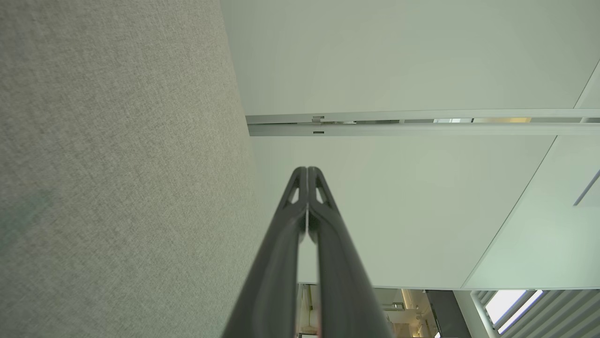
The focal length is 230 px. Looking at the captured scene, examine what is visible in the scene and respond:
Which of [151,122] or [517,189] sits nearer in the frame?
[151,122]

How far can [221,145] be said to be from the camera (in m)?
0.293

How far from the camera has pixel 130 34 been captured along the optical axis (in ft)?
0.526

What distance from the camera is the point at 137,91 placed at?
167 millimetres

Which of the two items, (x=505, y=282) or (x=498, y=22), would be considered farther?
(x=505, y=282)

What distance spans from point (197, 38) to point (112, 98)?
0.137 m

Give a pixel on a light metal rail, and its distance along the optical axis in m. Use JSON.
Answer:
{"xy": [421, 129], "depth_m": 0.684}

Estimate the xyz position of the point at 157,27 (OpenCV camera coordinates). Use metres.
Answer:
(-0.120, -0.113, 0.186)

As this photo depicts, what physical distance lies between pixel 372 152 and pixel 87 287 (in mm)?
719

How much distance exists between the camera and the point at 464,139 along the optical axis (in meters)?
0.690

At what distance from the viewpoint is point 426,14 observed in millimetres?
548

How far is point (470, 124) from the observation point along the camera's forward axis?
67.1cm

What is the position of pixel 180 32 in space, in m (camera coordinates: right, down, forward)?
(-0.116, -0.125, 0.216)

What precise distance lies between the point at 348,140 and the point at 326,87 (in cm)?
18.2

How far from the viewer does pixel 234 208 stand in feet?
1.077

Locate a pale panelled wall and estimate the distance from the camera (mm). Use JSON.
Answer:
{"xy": [398, 57], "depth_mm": 600}

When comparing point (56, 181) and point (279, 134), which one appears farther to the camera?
point (279, 134)

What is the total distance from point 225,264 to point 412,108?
0.637 meters

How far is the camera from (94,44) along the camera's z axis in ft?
0.442
